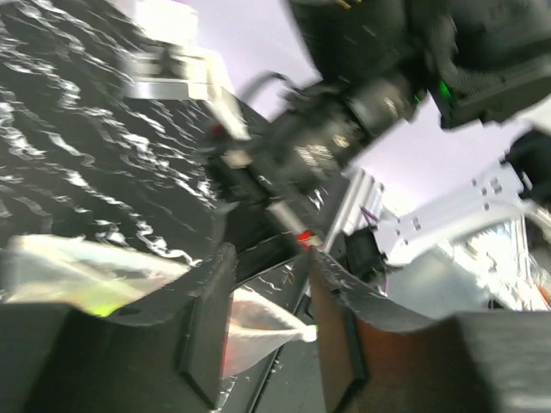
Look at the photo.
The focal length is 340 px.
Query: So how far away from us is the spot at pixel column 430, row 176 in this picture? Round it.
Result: 77 centimetres.
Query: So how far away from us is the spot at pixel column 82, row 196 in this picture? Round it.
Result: 49 centimetres.
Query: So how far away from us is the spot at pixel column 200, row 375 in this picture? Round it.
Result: 8 centimetres.
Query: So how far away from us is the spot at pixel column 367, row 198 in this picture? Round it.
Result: 78 centimetres.
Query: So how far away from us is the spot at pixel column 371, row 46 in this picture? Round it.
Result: 17 centimetres.
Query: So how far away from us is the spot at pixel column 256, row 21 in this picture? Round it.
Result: 67 centimetres.
